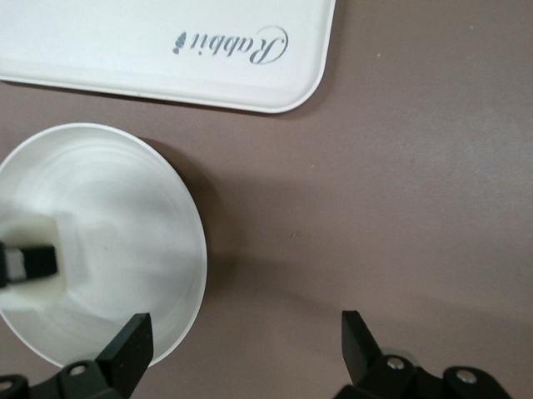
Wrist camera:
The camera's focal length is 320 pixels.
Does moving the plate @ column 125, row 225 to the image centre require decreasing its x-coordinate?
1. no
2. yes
1
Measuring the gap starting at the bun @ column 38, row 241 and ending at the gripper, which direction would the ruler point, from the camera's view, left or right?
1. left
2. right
2
